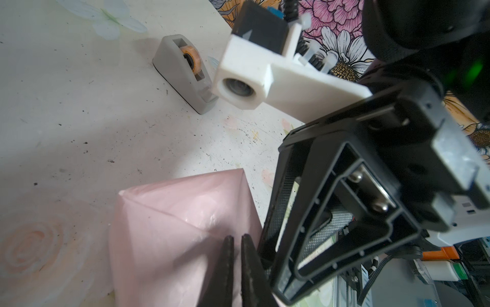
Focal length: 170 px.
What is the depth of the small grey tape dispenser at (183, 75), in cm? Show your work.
Physical size: about 6.5 cm
Edge pixels: (172, 86), (202, 59)
Size in pixels = sqrt((202 - 172)^2 + (86 - 59)^2) = 40 px
Distance from the camera = focal length * physical size / size in pixels = 170 * 6.5 / 40 = 27.6 cm
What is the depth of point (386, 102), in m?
0.09
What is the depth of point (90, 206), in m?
0.17
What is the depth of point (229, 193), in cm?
10.6
